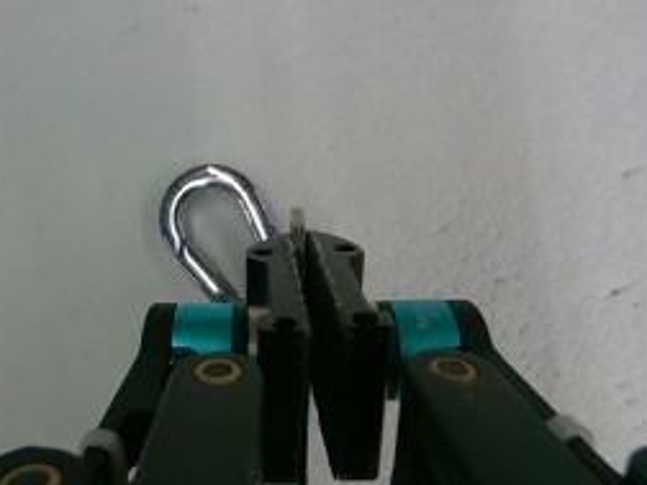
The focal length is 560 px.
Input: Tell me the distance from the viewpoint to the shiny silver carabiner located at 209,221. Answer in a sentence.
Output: The shiny silver carabiner located at 209,221 is at a depth of 5 in.
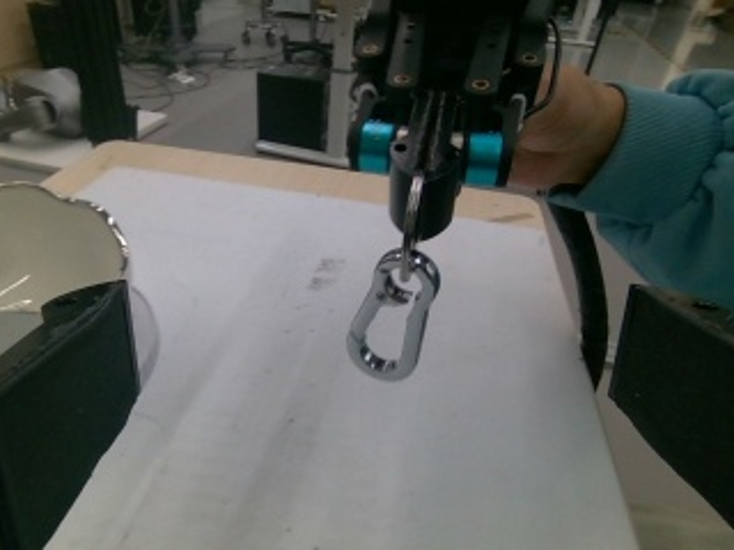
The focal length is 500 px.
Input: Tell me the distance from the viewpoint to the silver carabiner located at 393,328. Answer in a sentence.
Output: The silver carabiner located at 393,328 is at a depth of 16 in.
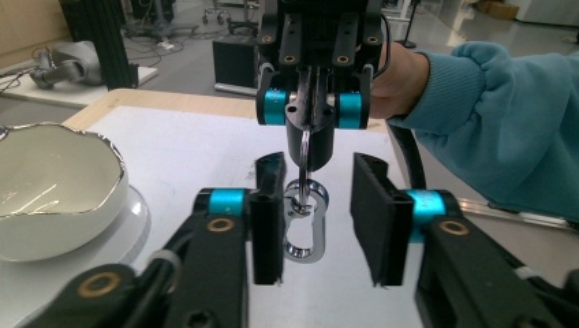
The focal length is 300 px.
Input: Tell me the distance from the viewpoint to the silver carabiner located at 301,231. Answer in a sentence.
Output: The silver carabiner located at 301,231 is at a depth of 13 in.
